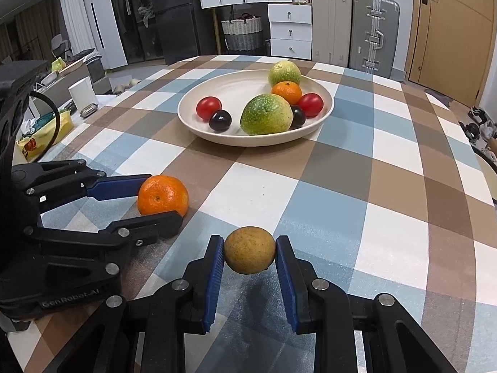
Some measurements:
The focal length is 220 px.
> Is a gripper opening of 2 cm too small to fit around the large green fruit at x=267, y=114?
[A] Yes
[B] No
A
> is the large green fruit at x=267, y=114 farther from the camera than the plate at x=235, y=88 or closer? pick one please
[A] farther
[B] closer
B
